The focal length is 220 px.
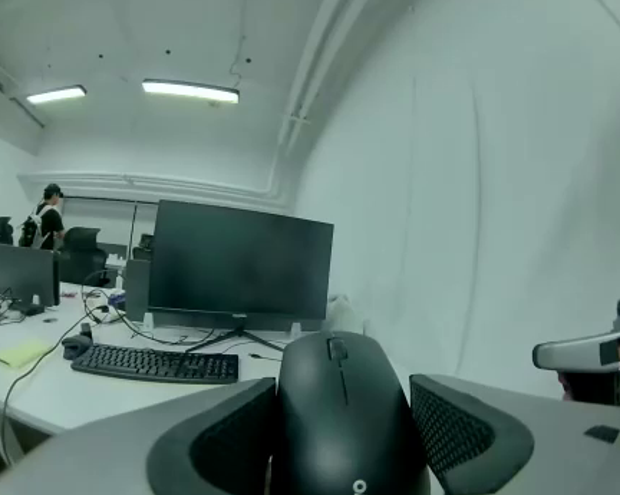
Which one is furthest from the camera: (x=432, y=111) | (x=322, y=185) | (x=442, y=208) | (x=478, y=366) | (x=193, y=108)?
(x=193, y=108)

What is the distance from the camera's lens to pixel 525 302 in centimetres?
30.7

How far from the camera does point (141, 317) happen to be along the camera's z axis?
70.3cm

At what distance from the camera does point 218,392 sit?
77 mm

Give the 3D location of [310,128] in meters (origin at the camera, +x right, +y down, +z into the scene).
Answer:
(-0.021, -1.618, 2.808)

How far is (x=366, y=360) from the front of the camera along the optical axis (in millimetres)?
96

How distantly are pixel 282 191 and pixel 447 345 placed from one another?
3195mm

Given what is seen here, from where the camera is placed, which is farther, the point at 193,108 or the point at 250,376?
the point at 193,108

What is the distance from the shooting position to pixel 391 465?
0.056 m

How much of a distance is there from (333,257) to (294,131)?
6.845ft

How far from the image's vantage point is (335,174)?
175.3cm

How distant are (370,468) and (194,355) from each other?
619 millimetres

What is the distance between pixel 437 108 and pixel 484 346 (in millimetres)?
825

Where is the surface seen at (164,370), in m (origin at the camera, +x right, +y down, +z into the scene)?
(-0.359, 0.281, 0.427)

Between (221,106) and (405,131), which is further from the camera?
(221,106)

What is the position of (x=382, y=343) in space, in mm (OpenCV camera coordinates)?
(280, 377, 761)

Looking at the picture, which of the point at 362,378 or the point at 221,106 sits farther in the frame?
the point at 221,106

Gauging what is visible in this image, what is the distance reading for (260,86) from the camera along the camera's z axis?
2.428 meters

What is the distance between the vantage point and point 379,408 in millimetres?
76

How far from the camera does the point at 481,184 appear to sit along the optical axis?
0.467 meters

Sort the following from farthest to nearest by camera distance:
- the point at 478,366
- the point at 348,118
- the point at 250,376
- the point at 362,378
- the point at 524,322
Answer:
1. the point at 348,118
2. the point at 250,376
3. the point at 478,366
4. the point at 524,322
5. the point at 362,378

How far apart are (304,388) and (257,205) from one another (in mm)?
3328

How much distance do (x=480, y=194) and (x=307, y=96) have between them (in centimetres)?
226.4
